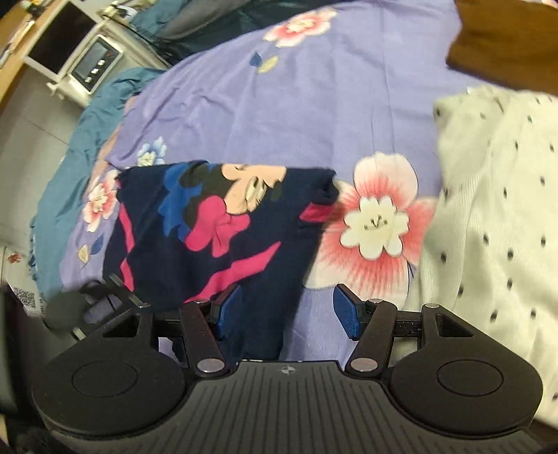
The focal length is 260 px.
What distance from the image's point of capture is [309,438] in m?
0.04

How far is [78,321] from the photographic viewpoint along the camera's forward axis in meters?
0.14

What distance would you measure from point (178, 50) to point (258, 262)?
1443 millimetres

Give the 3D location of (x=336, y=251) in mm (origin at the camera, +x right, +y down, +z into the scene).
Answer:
(46, 24, 233)

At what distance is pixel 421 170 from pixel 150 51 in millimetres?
1177

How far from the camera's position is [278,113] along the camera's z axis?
33.5 centimetres

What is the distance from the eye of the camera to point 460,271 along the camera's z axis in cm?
9.3

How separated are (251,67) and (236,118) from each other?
13.2 centimetres

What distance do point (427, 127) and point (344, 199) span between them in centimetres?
12.2

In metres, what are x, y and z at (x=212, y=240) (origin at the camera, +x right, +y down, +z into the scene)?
(-0.083, 0.017, 0.284)

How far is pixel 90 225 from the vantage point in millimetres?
486

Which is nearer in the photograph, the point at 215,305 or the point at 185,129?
the point at 215,305

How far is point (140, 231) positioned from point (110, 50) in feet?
3.03

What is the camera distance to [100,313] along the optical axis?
0.15 meters

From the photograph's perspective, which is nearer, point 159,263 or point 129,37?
point 159,263

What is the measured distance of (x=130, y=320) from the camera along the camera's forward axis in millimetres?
73

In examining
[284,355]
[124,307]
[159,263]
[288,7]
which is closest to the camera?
[124,307]

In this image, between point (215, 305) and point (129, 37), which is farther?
point (129, 37)

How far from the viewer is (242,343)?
229 mm

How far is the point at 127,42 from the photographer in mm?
700

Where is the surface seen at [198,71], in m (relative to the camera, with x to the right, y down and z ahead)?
(-0.208, -0.362, 0.508)

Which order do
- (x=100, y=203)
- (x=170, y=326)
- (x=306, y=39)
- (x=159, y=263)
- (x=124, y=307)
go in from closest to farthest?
(x=170, y=326)
(x=124, y=307)
(x=159, y=263)
(x=306, y=39)
(x=100, y=203)

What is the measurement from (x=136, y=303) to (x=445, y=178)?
0.766 feet
